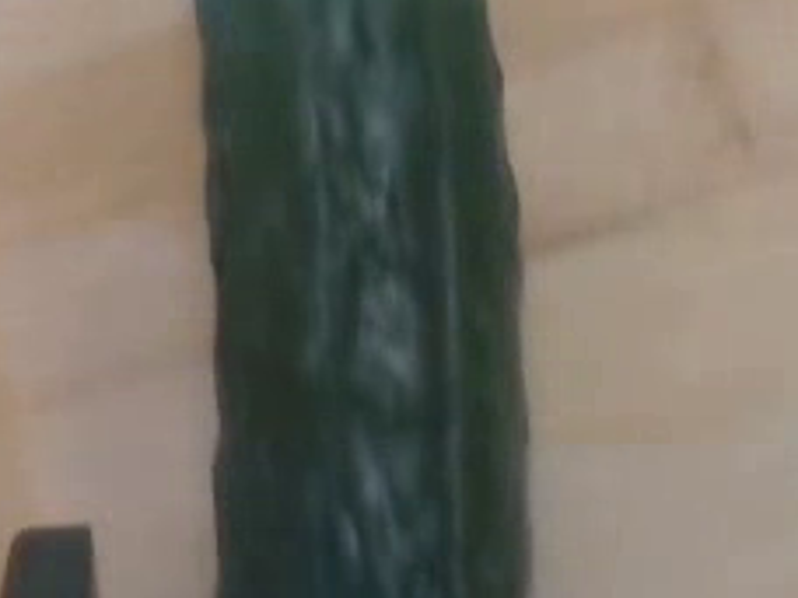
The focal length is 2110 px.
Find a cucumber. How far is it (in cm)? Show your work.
Pixel: (358, 361)
Edge pixels: (213, 317), (518, 309)
Span in the image = √((518 - 213)² + (317 - 309)²) = 305 px
Physical span ≈ 3.8 cm
Depth = focal length · physical span / span in the image = 2110 · 3.8 / 305 = 26.3 cm
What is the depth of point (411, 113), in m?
0.261
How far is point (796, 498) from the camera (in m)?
0.274
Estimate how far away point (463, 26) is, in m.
0.270
